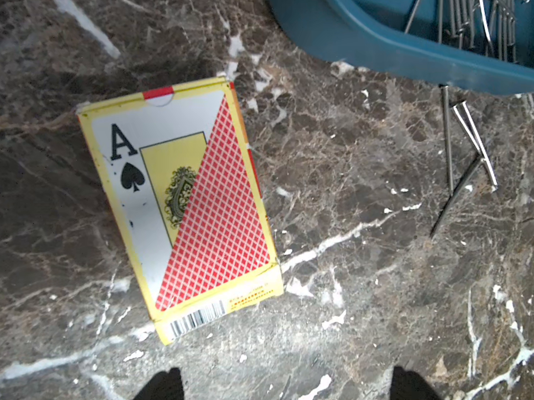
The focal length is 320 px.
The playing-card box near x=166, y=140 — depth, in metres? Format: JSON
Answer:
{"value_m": 0.143}
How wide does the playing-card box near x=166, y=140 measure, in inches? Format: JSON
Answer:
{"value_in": 2.5}
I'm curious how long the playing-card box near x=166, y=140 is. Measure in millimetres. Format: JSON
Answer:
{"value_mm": 102}
